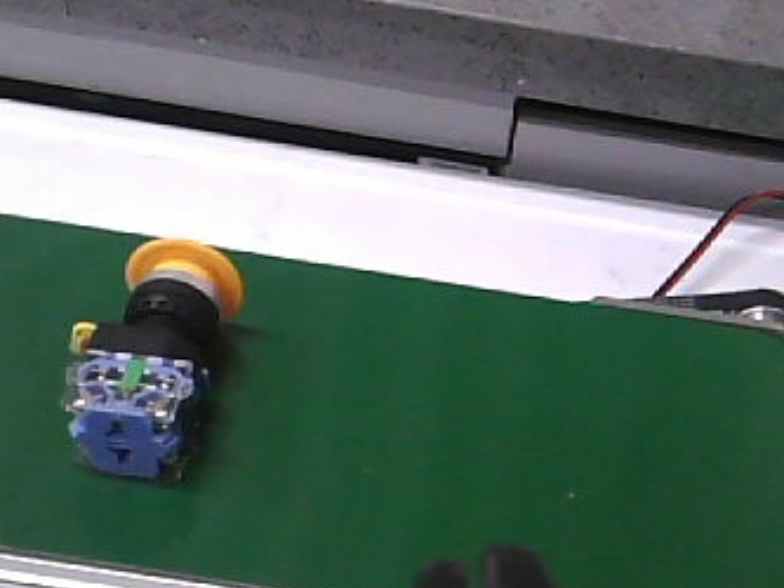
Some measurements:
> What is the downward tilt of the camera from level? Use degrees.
40°
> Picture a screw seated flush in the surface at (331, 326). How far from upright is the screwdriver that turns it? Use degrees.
1°
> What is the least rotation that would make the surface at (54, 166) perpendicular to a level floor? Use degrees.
90°
